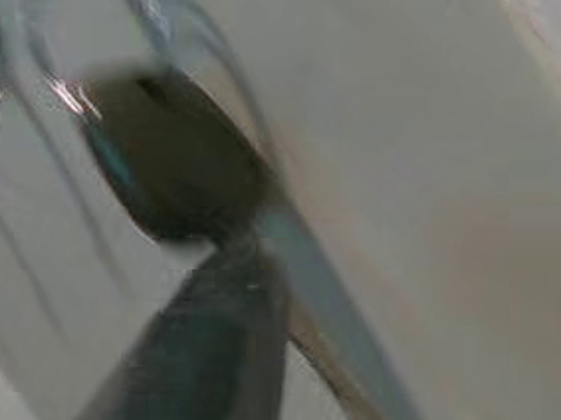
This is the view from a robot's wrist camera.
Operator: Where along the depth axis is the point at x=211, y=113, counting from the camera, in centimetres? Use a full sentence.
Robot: The distance between the lens and the point at x=211, y=113 is 15.4 centimetres.
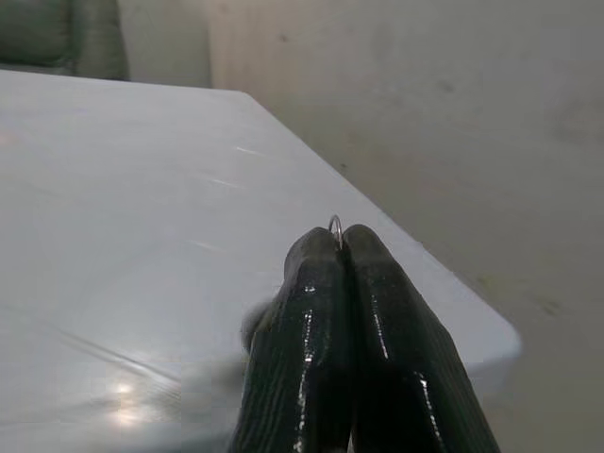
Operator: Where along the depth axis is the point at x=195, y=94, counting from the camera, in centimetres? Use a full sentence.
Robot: The distance between the lens and the point at x=195, y=94 is 79.6 centimetres.
